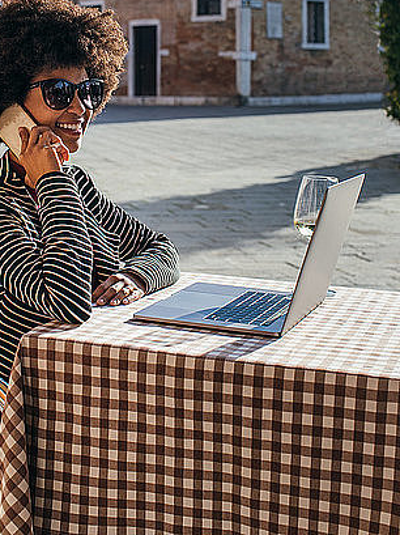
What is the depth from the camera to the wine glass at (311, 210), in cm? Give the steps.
Edge pixels: (330, 176), (300, 235)
True span across the view ≈ 16.6 cm
Apparent span = sqrt((330 - 300)^2 + (235 - 176)^2) = 66 px
Focal length ≈ 1050 px
Depth = focal length * true span / apparent span = 1050 * 16.6 / 66 = 264.1 cm
